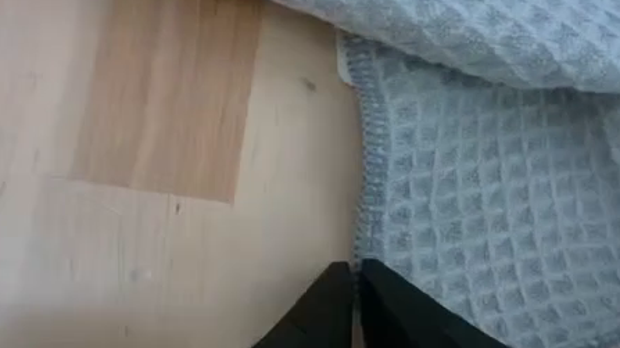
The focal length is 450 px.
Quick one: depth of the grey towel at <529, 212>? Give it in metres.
0.117
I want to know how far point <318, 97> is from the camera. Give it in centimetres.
10.1
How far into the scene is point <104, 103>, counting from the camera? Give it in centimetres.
8.4
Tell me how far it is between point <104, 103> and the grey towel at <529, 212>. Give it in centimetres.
10.4
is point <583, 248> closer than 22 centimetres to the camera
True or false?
true
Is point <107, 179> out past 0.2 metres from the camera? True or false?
false
